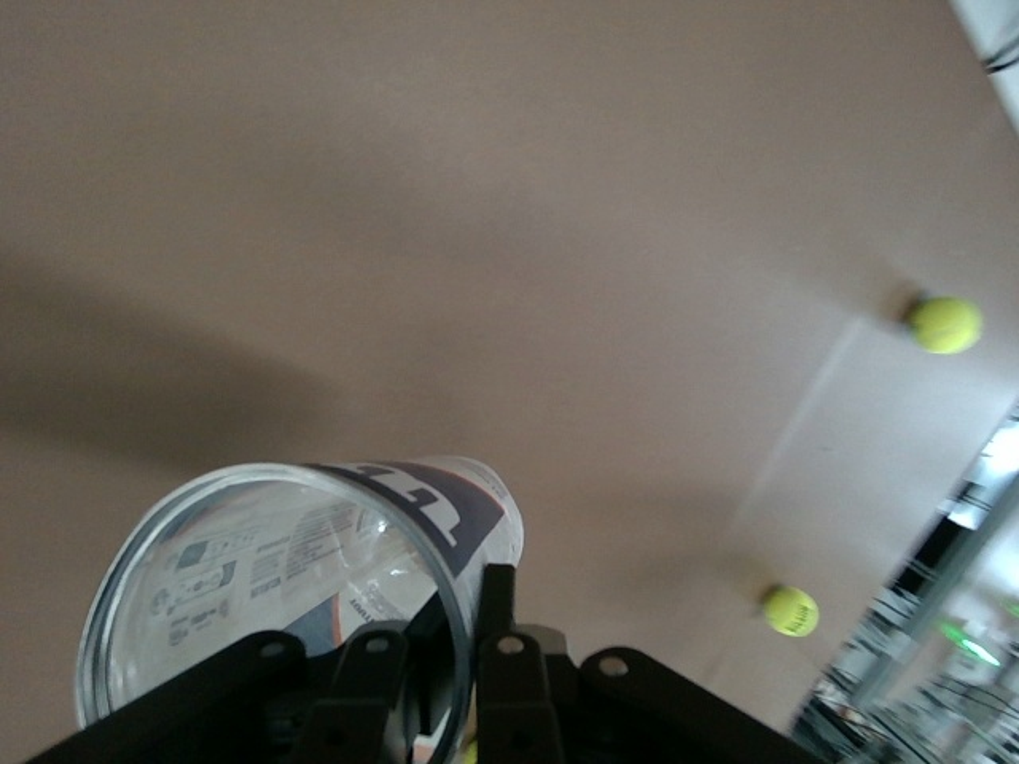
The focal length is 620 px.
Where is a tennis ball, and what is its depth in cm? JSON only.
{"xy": [946, 325], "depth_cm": 68.0}
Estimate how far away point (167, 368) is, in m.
0.31
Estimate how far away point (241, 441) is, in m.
0.35
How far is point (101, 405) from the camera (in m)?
0.30
